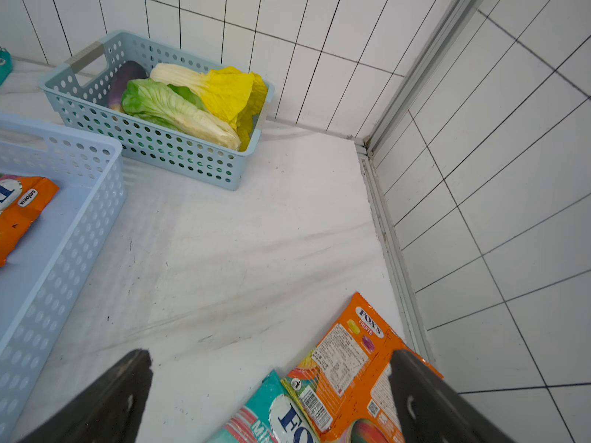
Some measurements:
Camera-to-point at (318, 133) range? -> ~22.2 inches.
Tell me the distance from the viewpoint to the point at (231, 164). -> ~14.2 inches.
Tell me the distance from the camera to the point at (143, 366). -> ~3.3 inches.
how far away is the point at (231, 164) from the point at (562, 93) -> ~15.6 inches.
